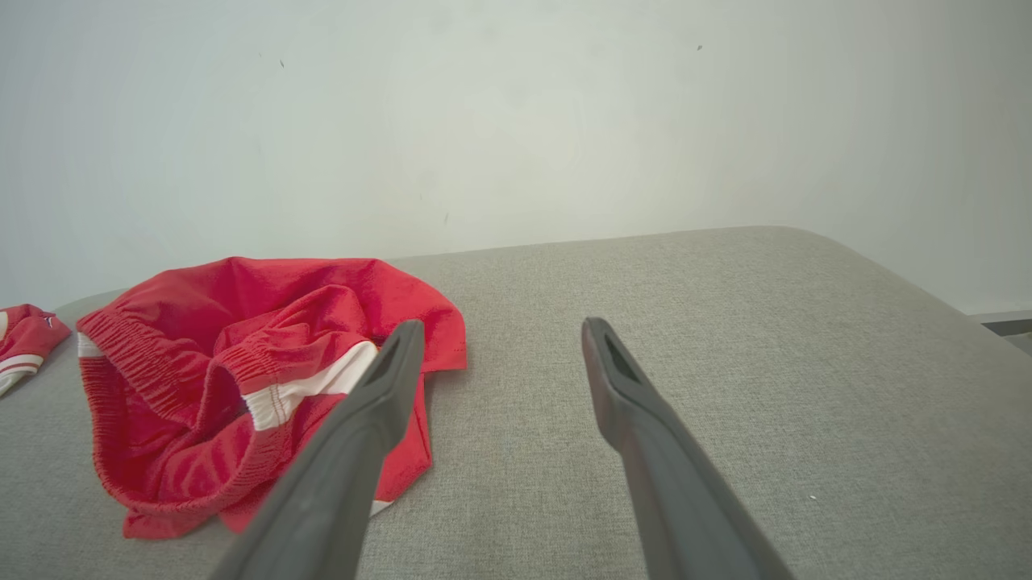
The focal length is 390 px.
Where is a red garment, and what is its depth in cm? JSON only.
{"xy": [181, 456], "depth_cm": 20.8}
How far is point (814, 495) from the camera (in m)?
0.190
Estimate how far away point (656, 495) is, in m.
0.065
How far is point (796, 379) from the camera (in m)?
0.247
